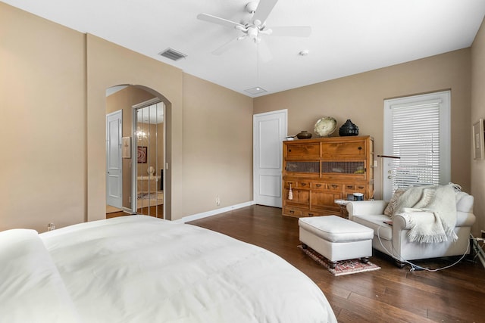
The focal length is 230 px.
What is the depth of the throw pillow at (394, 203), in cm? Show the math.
Edges: (401, 188), (386, 215)
Physical span ≈ 42.3 cm
Apparent span = √((401 − 386)² + (215 − 188)²) = 31 px
Depth = focal length × physical span / apparent span = 230 × 42.3 / 31 = 313.8 cm
